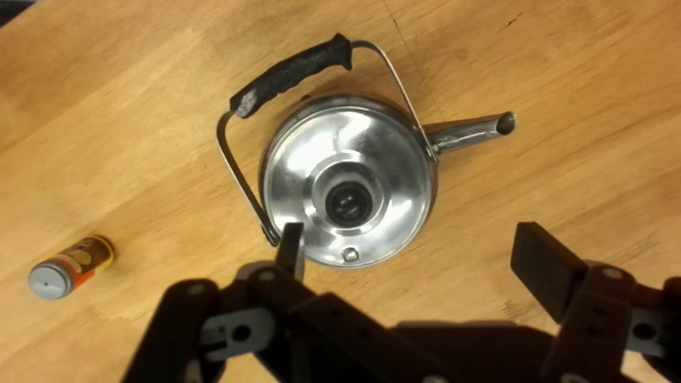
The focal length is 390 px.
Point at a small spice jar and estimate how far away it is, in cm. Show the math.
Location: (74, 266)
Endpoints: (62, 251), (81, 284)
Span in pixels = √((81 − 62)² + (284 − 251)²) = 38 px
Actual span ≈ 2.7 cm
Distance from the camera = focal length × actual span ÷ span in pixels = 390 × 2.7 ÷ 38 = 27.7 cm
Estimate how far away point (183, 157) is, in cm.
29.2
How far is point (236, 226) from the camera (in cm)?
30.7
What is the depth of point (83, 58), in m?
0.275
